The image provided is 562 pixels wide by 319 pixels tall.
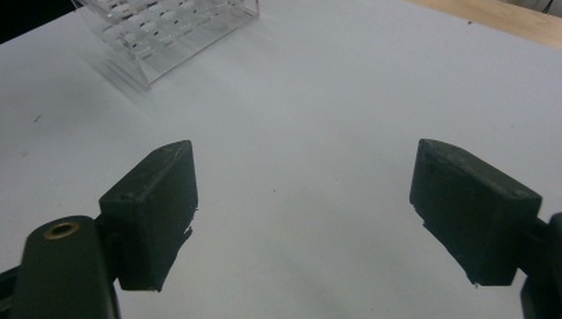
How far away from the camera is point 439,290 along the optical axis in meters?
0.174

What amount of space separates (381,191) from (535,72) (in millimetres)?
198

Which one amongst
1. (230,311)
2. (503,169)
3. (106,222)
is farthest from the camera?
(503,169)

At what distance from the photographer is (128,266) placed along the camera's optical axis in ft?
0.234

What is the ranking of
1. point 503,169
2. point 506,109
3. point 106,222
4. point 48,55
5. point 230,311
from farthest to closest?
point 48,55 > point 506,109 > point 503,169 > point 230,311 > point 106,222

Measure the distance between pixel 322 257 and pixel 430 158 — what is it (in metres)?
0.119

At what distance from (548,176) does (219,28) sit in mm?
320

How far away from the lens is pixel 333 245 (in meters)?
0.192

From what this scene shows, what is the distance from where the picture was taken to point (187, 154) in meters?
0.092

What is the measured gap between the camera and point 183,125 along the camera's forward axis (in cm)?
25.8

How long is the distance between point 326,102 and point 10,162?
269 mm

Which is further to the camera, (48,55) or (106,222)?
(48,55)

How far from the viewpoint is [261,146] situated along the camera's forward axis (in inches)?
9.47

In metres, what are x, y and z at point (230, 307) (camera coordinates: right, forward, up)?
(-0.030, 0.176, -0.087)

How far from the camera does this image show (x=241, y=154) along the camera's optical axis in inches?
9.34

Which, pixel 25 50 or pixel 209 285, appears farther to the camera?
pixel 25 50

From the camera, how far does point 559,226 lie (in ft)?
0.208

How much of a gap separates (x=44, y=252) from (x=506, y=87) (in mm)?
328

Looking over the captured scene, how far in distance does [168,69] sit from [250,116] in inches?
4.20

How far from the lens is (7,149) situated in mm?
254

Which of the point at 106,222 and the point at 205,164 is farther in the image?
the point at 205,164

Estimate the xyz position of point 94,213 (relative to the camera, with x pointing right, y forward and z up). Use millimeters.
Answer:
(-135, 214, -39)

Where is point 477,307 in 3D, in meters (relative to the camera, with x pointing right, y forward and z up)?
(0.112, 0.168, -0.084)
